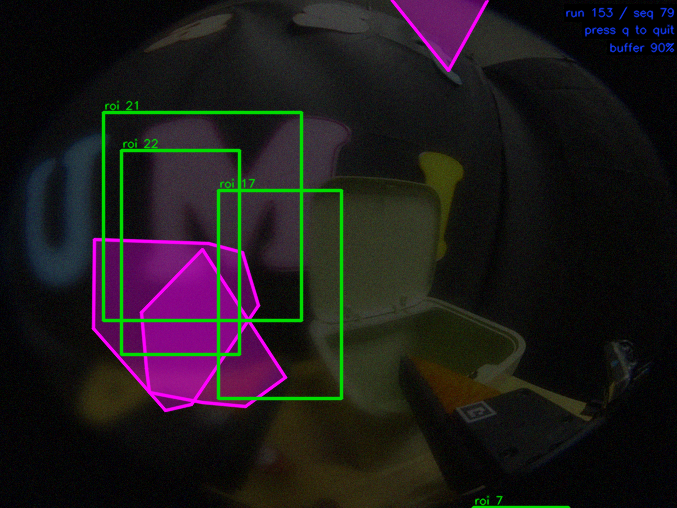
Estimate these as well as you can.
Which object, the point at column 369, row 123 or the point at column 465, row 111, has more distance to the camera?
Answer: The point at column 465, row 111
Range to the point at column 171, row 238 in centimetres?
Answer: 29.0 cm
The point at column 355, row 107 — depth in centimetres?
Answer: 34.4 cm
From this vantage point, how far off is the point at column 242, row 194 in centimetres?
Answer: 31.9 cm
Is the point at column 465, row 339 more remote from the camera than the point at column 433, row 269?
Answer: No
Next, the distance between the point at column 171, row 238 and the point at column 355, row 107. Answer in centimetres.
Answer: 41.5 cm
